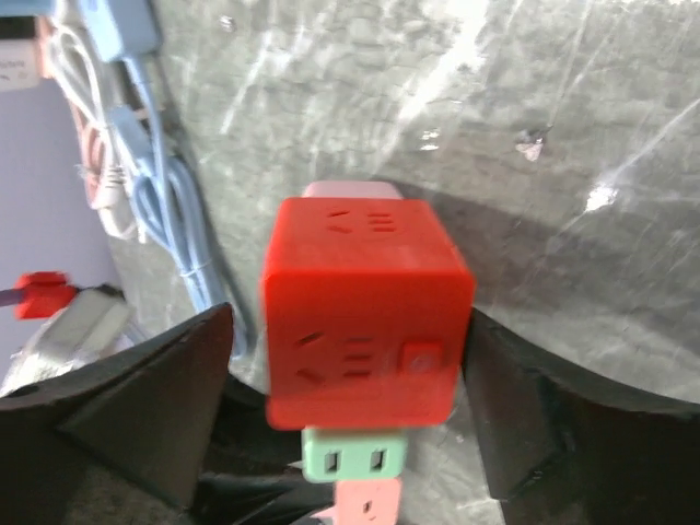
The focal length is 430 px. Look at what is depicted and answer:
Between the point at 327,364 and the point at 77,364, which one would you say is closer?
the point at 327,364

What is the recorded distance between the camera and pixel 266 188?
0.863 ft

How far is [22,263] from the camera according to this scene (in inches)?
21.57

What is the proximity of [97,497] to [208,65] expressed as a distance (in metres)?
0.24

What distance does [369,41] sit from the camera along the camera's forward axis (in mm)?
173

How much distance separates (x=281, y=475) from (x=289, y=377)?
4.83 inches

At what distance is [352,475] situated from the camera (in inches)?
6.65

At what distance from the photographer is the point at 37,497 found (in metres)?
0.06

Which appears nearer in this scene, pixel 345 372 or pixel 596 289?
pixel 345 372

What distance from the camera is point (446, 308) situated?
121 mm

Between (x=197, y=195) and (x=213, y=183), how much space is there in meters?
0.03

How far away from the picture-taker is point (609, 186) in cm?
13.3

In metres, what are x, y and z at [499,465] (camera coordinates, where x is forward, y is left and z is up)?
(0.104, -0.035, -0.050)

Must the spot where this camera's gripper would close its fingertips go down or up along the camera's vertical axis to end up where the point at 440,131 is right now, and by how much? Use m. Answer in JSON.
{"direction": "up", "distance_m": 0.068}

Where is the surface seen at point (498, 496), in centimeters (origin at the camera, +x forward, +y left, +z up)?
(10.5, -3.4, -5.8)

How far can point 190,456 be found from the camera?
11.4 cm

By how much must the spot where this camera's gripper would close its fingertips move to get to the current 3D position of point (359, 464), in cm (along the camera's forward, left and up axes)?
(1.8, -0.6, -6.1)

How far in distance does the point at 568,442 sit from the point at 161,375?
8.4 cm

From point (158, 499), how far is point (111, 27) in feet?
0.92

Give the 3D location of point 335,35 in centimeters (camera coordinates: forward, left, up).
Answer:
(18.3, 1.0, 9.6)

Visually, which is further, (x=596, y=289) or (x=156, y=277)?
(x=156, y=277)

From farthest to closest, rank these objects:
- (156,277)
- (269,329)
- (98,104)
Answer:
(156,277), (98,104), (269,329)

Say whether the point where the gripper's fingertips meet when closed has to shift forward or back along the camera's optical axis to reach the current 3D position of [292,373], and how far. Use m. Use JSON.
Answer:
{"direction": "back", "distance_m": 0.023}

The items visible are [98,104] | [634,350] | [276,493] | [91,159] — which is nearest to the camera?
[634,350]

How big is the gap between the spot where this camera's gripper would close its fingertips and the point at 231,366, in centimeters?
31.6

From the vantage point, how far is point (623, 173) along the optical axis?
0.13 metres
